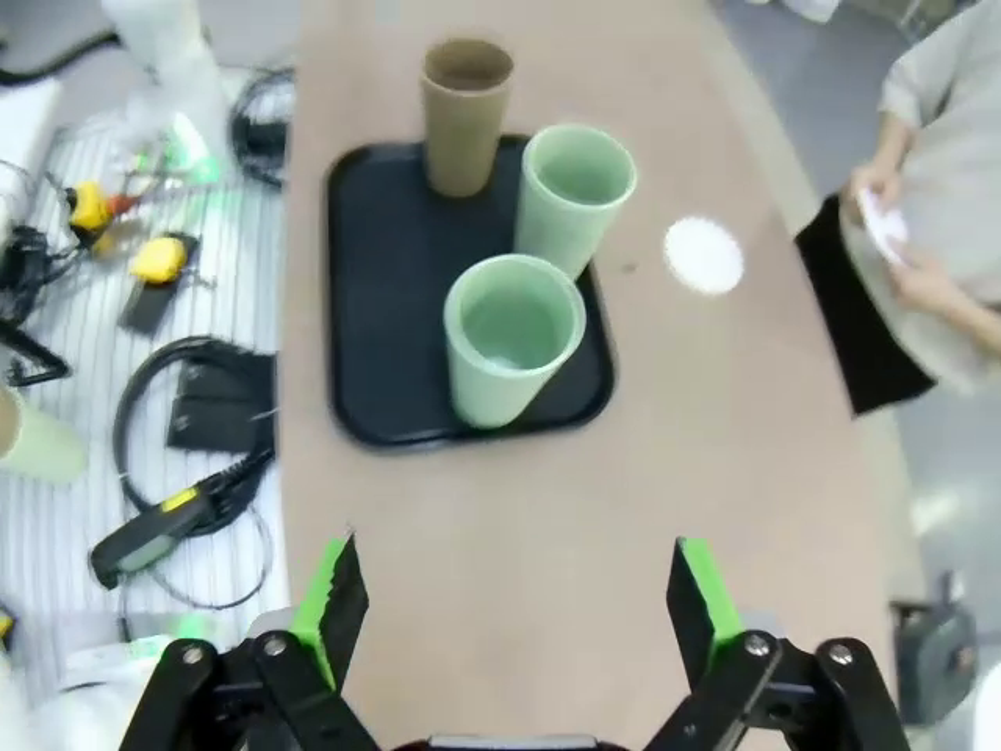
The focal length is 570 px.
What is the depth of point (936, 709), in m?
0.935
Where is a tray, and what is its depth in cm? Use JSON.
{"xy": [401, 241], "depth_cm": 54.7}
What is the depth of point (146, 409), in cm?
60.2
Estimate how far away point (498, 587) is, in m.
0.460
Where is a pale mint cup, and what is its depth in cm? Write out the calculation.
Pixel: (579, 172)
Edge pixels: (522, 172), (613, 218)
Apparent size = sqrt((613 - 522)**2 + (218 - 172)**2) = 102 px
Physical size ~ 7.7 cm
Distance from the camera = focal length * physical size / apparent size = 570 * 7.7 / 102 = 43.0 cm
